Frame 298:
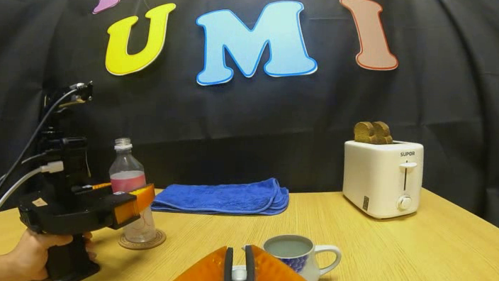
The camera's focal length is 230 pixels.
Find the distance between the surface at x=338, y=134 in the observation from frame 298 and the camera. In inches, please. Estimated at 23.8 inches.
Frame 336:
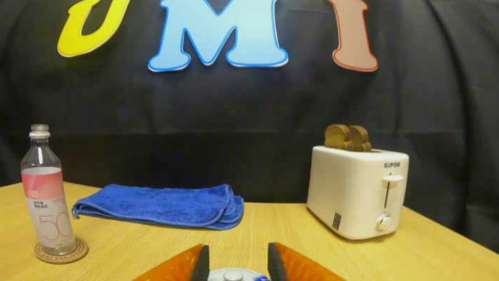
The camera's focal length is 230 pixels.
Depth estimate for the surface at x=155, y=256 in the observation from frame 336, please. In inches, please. About 10.3 inches.
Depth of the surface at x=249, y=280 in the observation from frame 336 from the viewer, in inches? 5.1 inches from the camera.
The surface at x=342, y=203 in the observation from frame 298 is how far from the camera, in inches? Its depth is about 20.0 inches.
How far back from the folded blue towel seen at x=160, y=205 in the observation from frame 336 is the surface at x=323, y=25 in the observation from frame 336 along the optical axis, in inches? Around 5.0 inches, I think.
